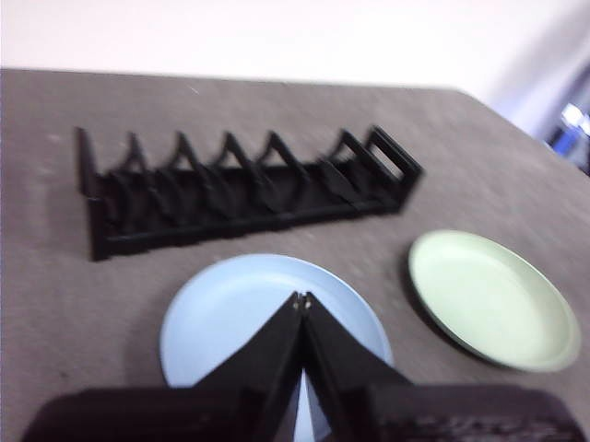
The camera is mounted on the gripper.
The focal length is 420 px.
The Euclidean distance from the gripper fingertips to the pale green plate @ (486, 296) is 444 mm.
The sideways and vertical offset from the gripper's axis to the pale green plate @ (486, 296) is 224 mm right and 193 mm down.
